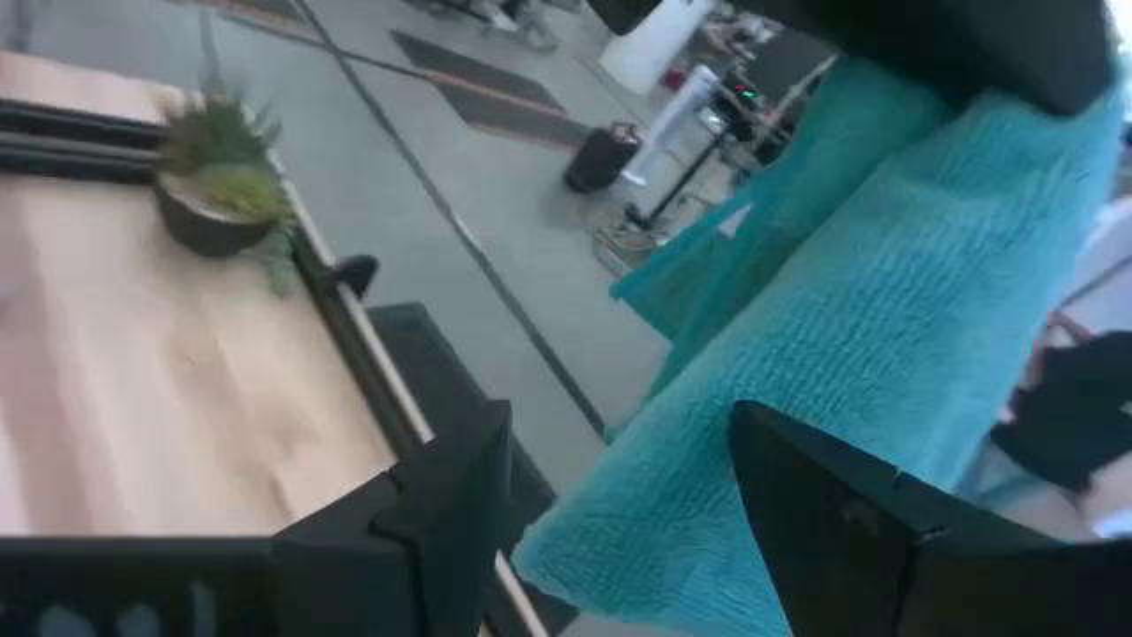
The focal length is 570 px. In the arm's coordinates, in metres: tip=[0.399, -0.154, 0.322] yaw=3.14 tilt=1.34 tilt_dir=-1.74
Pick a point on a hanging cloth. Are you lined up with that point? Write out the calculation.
Hanging cloth: pixel (832, 337)
Spot straight below the gripper: below the image
Error right in the image ≈ 0.024 m
Error up in the image ≈ 0.008 m
Image right, in the arm's axes = (cos(yaw), sin(yaw)) = (cos(3.14), sin(3.14)) = (-1.000, 0.002)
Image up, in the arm's axes = (-sin(yaw), cos(yaw)) = (-0.002, -1.000)
Move = error right × image right + error up × image up = 0.024 × (-1.000, 0.002) + 0.008 × (-0.002, -1.000) = (-0.024, -0.008) m
Goal = tip + move = (0.399, -0.154) + (-0.024, -0.008) = (0.375, -0.162) m
Distance to move = √((-0.024)² + (-0.008)²) = 0.025 m
Lined up (within 0.02 m)? 0.025 ≥ 0.02, so no
